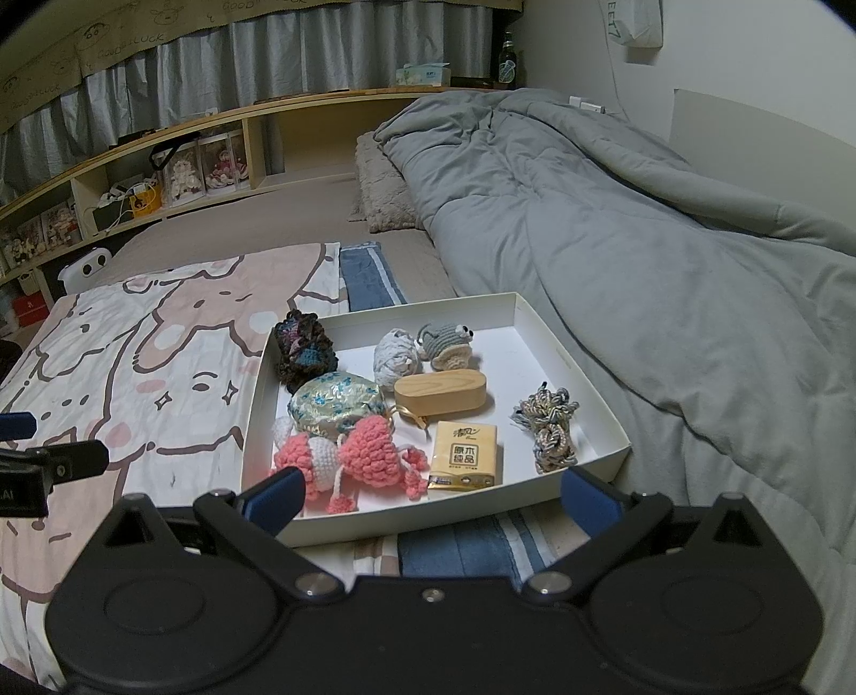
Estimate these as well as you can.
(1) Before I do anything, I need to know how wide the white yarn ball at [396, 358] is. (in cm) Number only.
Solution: 5.4
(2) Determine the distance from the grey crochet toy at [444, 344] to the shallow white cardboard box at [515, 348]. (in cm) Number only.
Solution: 10.8
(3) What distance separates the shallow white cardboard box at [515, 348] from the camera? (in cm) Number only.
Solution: 48.5
